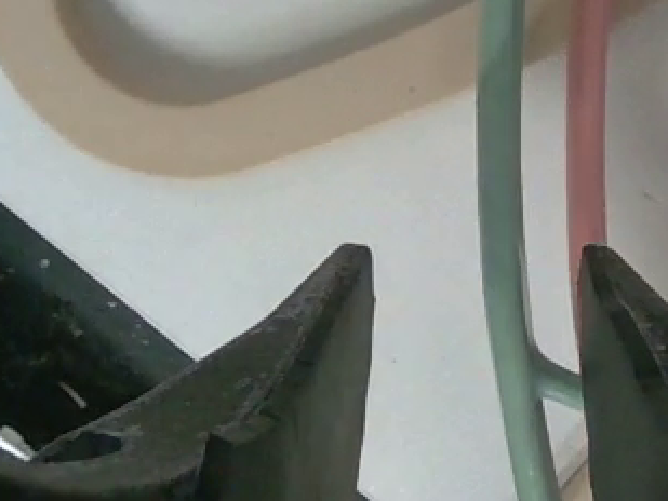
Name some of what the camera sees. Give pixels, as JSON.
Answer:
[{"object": "pink hanger", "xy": [597, 70]}, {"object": "thin green hanger", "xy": [506, 70]}]

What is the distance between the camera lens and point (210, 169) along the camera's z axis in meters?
0.194

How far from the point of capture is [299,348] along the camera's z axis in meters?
0.102

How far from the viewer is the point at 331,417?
0.106 metres

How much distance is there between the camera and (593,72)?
0.534ft

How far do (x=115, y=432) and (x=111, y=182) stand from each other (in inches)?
5.00

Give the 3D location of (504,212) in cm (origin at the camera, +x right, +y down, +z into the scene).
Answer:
(3.0, -0.7, 16.3)

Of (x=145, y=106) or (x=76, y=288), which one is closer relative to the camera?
(x=145, y=106)

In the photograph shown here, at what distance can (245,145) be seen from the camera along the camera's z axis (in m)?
0.191

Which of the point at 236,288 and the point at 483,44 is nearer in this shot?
the point at 483,44

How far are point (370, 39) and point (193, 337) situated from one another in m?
0.076

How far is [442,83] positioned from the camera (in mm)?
180

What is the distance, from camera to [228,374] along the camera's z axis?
0.097 m

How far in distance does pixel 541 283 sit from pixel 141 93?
0.090 metres

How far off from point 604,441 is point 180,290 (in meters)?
0.116

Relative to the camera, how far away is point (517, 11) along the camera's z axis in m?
0.156

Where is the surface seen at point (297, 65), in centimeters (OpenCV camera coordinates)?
(-0.7, -3.7, 18.7)
